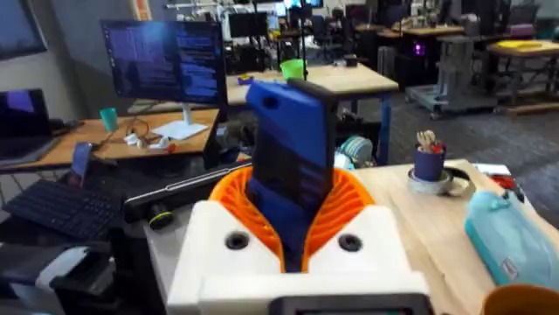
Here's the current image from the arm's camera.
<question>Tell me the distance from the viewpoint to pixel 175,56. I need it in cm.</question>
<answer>Its depth is about 137.2 centimetres.</answer>
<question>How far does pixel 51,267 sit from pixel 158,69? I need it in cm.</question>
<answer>roughly 124.0 centimetres</answer>
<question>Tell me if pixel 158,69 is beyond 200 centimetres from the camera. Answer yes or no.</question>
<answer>No</answer>
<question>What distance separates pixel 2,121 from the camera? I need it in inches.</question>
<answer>62.7 inches from the camera.</answer>
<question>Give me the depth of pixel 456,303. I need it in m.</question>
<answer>The camera is 0.512 metres from pixel 456,303.</answer>
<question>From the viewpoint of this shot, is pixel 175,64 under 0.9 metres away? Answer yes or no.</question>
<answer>No</answer>
